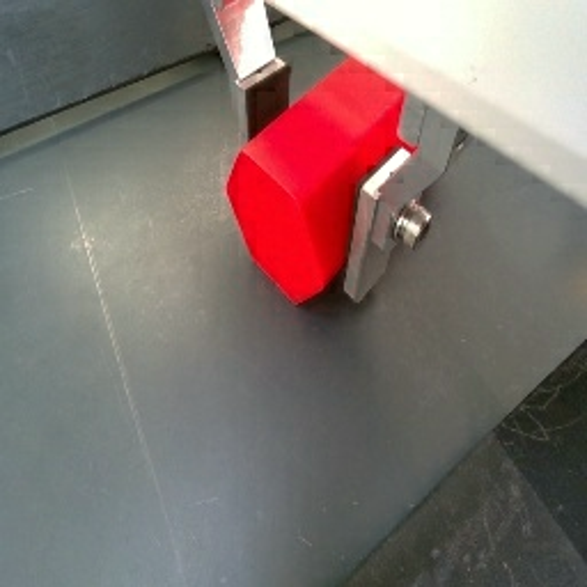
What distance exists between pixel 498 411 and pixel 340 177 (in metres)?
0.083

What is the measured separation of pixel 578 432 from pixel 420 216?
0.064 metres

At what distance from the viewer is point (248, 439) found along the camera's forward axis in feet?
0.403

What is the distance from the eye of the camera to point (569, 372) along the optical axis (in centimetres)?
10.3

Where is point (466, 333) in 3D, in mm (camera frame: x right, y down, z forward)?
(70, 11, 139)

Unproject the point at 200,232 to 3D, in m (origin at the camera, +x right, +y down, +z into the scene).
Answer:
(-0.039, -0.021, 0.162)

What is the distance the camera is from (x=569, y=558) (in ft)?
0.331

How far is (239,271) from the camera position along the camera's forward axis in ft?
0.499

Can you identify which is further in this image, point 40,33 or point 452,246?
point 40,33

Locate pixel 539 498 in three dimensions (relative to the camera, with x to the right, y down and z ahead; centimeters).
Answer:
(7.7, 4.6, 10.7)

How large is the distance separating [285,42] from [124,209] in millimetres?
131

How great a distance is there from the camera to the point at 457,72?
0.067m

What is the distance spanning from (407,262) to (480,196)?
0.051 m

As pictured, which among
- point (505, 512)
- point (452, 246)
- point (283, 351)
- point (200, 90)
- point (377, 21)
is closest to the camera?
point (377, 21)

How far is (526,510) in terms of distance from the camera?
106mm

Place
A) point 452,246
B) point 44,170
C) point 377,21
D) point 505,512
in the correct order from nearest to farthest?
point 377,21 < point 505,512 < point 452,246 < point 44,170

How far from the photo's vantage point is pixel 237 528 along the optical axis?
111 mm

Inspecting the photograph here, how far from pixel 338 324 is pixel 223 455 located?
0.184 feet

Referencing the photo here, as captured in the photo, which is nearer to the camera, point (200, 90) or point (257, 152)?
point (257, 152)

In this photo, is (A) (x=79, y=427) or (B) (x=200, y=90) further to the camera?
(B) (x=200, y=90)

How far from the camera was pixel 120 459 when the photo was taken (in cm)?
12.0

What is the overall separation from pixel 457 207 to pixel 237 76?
0.108 metres

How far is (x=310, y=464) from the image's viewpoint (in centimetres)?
11.9
